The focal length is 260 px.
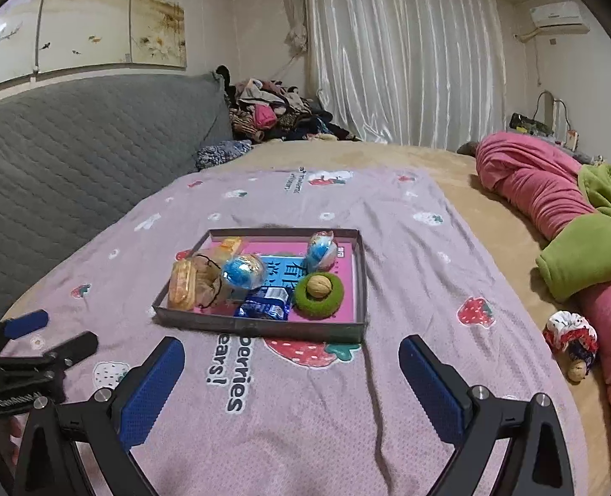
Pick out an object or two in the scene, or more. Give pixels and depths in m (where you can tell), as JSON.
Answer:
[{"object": "walnut", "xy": [318, 286], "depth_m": 0.359}, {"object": "green ring", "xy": [332, 302]}, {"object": "red-and-white scrunchie", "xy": [569, 331]}]

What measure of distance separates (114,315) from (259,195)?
1.609ft

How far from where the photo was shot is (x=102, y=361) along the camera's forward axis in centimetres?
25.5

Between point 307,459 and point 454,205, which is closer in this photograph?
point 307,459

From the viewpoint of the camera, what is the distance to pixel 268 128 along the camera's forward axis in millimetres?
1676

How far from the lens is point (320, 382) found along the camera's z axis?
25.1cm

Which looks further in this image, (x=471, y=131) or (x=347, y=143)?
(x=471, y=131)

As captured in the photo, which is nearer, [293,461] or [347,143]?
[293,461]

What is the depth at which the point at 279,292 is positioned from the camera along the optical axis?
348mm

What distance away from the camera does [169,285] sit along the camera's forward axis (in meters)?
0.359

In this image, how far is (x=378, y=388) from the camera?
0.756ft

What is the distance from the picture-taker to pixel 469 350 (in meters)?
0.257

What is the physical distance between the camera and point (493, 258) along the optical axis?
429 millimetres

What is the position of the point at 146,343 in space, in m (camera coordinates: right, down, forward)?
(-0.223, 0.132, 0.299)

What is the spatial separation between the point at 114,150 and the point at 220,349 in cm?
87.6

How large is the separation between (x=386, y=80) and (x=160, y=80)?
1.986m

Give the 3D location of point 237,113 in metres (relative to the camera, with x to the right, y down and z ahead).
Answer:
(-0.489, -1.008, 1.696)

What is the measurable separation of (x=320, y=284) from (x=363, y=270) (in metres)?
0.073
